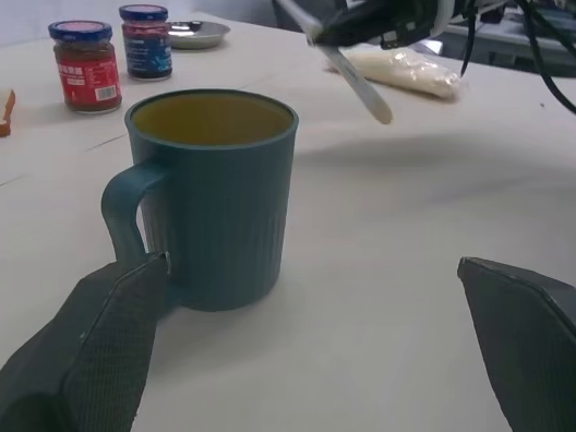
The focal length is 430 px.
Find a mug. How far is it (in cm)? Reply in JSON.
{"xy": [210, 200], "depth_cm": 18.7}
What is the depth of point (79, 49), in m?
0.402
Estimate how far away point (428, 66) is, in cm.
54.3
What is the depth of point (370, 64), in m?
0.561
